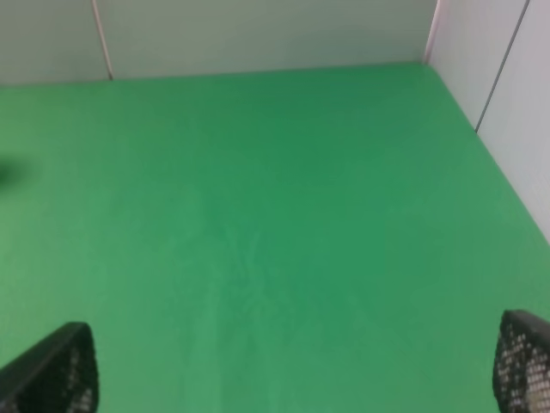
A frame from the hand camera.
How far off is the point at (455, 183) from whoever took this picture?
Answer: I'd say 529 mm.
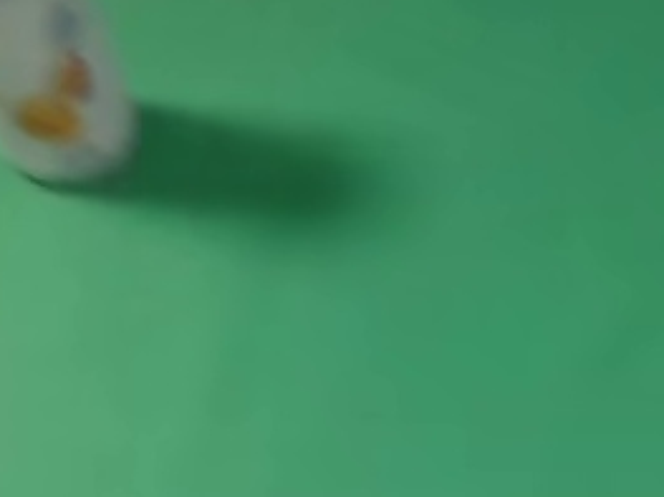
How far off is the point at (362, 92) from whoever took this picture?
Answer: I'd say 573 mm.
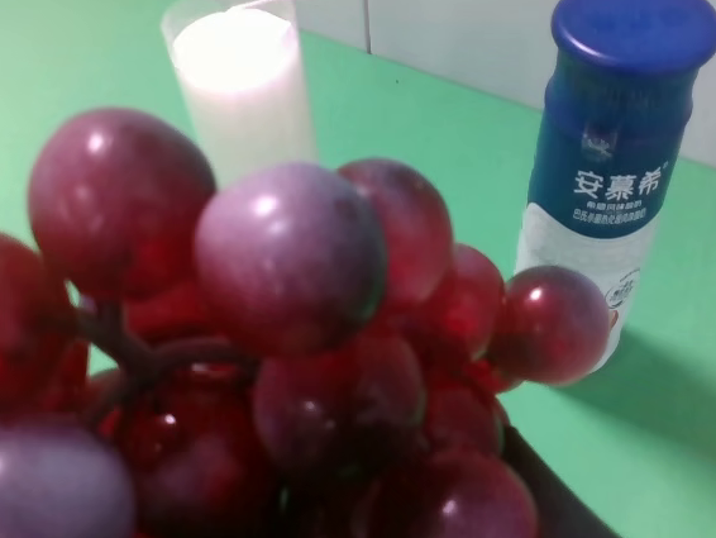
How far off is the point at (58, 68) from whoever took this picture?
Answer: I'd say 531 mm.
